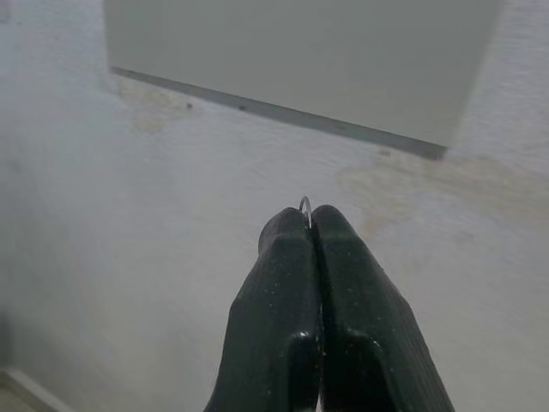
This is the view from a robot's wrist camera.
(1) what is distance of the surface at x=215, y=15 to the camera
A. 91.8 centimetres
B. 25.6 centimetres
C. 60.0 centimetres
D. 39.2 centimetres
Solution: B
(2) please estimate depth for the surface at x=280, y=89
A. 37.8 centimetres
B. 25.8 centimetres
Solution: B
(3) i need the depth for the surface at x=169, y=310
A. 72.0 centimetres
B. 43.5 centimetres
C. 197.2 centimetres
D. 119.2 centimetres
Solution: B
